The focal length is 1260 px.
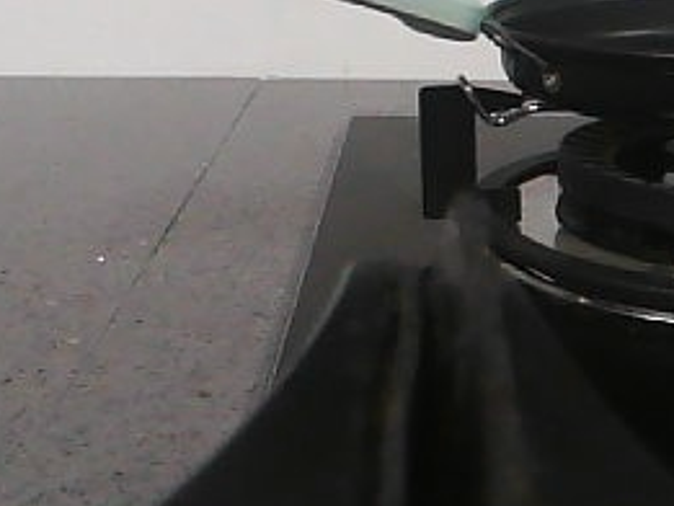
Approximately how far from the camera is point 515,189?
0.491 meters

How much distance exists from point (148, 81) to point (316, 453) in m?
0.698

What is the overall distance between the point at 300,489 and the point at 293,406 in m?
0.013

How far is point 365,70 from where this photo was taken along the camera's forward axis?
0.755 metres

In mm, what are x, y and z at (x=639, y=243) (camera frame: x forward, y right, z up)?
(434, 104, 3)

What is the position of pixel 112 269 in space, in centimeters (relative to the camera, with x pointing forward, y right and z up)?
(48.1, -8.2, -0.5)

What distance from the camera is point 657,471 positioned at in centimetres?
8.4

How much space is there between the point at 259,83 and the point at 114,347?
1.167 feet

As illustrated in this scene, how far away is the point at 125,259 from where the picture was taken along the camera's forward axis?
0.492 meters

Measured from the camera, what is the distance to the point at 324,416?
8.9 cm

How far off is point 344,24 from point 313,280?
0.319m

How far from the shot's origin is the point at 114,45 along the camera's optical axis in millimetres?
763

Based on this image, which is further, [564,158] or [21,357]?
[564,158]

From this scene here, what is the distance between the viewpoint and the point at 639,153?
45.8 cm

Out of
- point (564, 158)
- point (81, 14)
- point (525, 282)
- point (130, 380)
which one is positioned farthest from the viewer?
point (81, 14)

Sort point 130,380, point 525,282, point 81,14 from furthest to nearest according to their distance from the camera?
point 81,14 → point 525,282 → point 130,380

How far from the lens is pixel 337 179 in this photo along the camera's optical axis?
22.36 inches

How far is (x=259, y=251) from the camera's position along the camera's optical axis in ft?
1.616

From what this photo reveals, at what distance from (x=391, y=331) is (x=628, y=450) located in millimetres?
26

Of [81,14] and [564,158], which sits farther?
[81,14]

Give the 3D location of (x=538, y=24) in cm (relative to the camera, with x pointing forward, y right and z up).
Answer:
(50.2, 8.1, 9.2)

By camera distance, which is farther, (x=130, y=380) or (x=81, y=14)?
(x=81, y=14)

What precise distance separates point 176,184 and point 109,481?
0.801 ft
